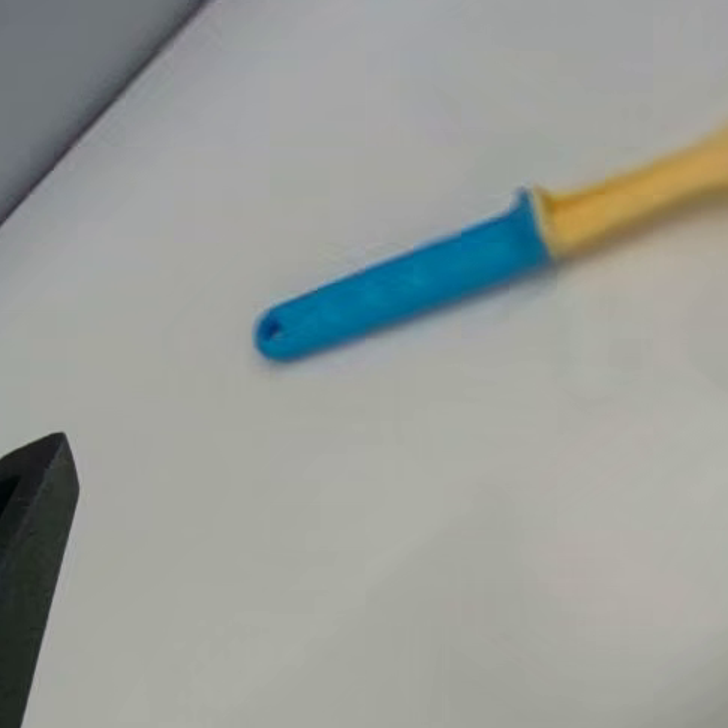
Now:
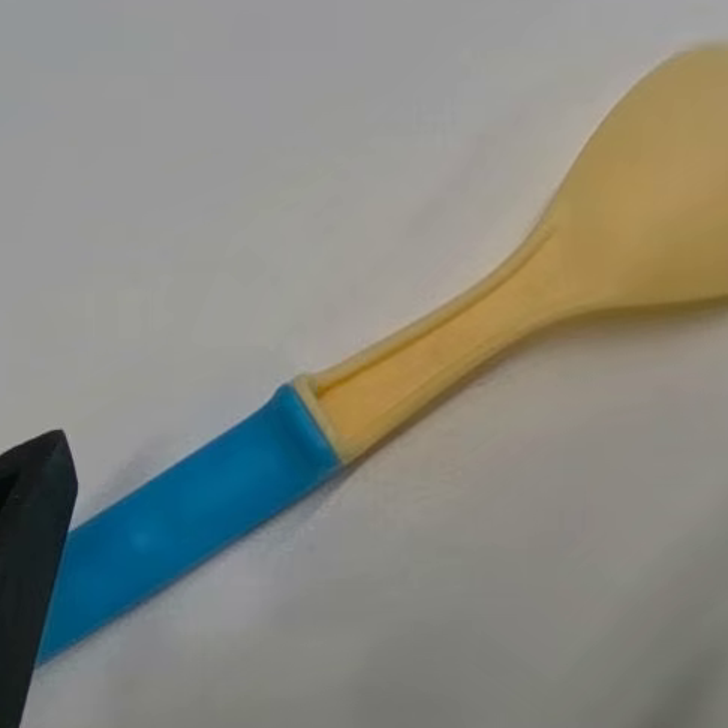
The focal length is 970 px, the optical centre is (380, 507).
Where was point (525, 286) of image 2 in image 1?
[713, 164]
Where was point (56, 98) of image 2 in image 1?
[408, 71]
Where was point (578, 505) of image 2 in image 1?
out of view
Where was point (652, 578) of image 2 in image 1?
out of view
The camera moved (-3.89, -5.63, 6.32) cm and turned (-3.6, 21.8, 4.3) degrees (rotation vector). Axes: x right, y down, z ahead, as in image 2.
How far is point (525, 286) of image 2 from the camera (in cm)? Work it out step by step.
Match in image 1: (713, 164)
Lens distortion: small
Without the rotation = (713, 164) rotated by (3.6, -21.8, -4.3) degrees = (307, 102)
Parallax in x = 307 - 525 = -218 px
Pixels from centre = 307 - 380 = -73 px
Depth = (focal length * move right - pixels from centre * move ahead) / parallax = (970 * (-3.89) - (-73) * 6.32) / (-218) = (-3773.3 - (-461.36)) / (-218) = -3311.94 / (-218) = 15.2 cm
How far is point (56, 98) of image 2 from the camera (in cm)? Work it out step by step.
Match in image 1: (408, 71)
Lens distortion: small
Without the rotation = (408, 71) rotated by (3.6, -21.8, -4.3) degrees = (-22, -27)
Parallax in y = -27 - 98 = -125 px
Pixels from centre = -27 - 507 = -534 px
Depth = (focal length * move down - pixels from centre * move ahead) / parallax = (970 * (-5.63) - (-534) * 6.32) / (-125) = (-5461.1 - (-3374.88)) / (-125) = -2086.22 / (-125) = 16.7 cm
